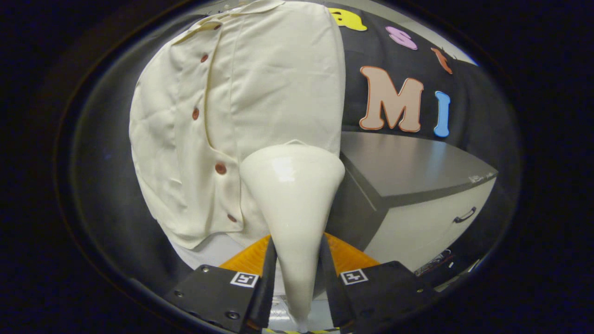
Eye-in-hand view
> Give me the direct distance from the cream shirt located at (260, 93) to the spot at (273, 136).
2.0 in
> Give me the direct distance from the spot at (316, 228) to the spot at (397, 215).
2.8 in
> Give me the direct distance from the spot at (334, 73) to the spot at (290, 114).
2.8 in
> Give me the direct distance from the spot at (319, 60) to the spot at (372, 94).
17.5 in
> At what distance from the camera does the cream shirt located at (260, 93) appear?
4.7 in
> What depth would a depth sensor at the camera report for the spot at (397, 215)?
4.0 in
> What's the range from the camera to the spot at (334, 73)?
4.7 in
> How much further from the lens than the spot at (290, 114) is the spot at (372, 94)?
11.9 in
